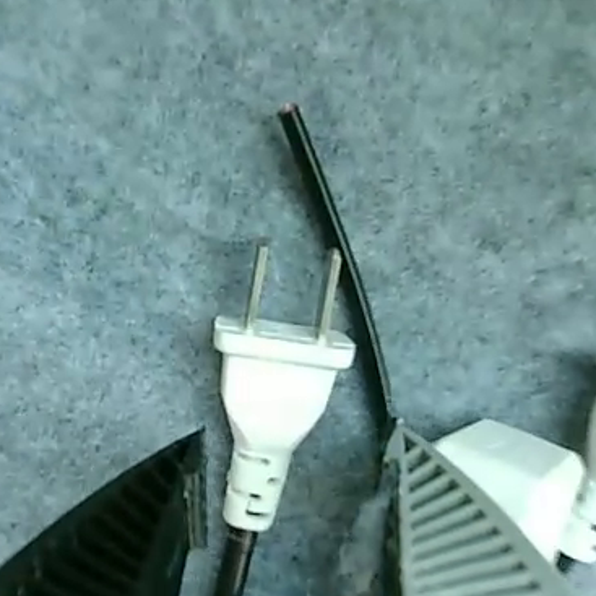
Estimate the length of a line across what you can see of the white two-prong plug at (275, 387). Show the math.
Physical span ≈ 1.9 cm
Edge pixels: (221, 391), (332, 384)
Span in the image = √((332 − 221)² + (391 − 384)²) = 111 px
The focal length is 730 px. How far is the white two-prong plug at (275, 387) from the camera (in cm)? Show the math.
Distance from the camera = focal length × physical span / span in the image = 730 × 1.9 / 111 = 12.5 cm
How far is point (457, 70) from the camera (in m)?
0.12
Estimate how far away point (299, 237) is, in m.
0.13
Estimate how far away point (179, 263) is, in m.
0.13
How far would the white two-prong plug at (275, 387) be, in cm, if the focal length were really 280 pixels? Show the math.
Distance from the camera = focal length × physical span / span in the image = 280 × 1.9 / 111 = 4.8 cm
